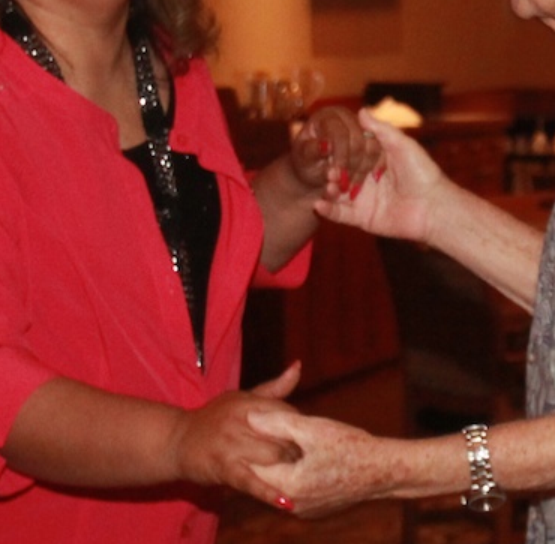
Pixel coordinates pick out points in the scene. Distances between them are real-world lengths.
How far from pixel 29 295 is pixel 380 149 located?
2.28 ft

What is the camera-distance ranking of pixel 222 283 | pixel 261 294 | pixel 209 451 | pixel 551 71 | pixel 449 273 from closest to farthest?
pixel 209 451 < pixel 222 283 < pixel 449 273 < pixel 261 294 < pixel 551 71

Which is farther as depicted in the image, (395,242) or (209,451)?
(395,242)

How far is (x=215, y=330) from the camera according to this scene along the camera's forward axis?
2.51 meters

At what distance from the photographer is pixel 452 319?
6405 millimetres

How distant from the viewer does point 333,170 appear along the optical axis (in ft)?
9.14

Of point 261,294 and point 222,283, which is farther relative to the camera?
point 261,294

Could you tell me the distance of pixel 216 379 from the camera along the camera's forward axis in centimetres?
250

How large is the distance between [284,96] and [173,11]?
22.2 ft

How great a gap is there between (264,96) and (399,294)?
122 inches

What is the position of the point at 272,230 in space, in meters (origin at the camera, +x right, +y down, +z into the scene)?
(-0.01, -0.06, 2.83)

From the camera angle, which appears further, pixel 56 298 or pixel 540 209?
pixel 540 209

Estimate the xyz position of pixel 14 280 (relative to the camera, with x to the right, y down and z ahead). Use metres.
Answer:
(-0.28, 0.01, 2.31)

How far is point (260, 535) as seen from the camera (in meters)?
7.12

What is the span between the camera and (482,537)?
275 inches

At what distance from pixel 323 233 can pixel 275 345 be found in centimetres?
141

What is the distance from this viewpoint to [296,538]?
7048 mm

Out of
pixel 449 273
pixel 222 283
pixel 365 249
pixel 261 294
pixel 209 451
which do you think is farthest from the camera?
pixel 365 249

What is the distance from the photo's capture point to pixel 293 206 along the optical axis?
283 cm

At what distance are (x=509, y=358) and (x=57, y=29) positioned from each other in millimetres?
3968

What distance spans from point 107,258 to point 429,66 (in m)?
10.5

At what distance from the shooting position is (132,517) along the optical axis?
2.44m

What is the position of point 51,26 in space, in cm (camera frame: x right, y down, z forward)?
(-26, -29, 252)
